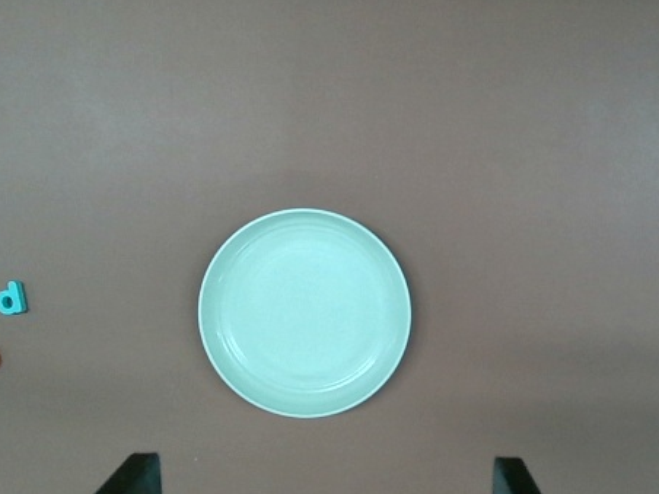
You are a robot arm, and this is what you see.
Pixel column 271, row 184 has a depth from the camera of 55 centimetres.
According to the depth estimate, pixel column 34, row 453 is 59 centimetres from the camera.
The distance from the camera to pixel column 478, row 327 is 54 centimetres.
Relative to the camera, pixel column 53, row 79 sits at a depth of 56 centimetres.
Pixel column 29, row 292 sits 58 centimetres from the camera.
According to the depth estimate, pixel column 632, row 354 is 53 centimetres from the camera.
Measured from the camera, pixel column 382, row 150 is 54 centimetres away.
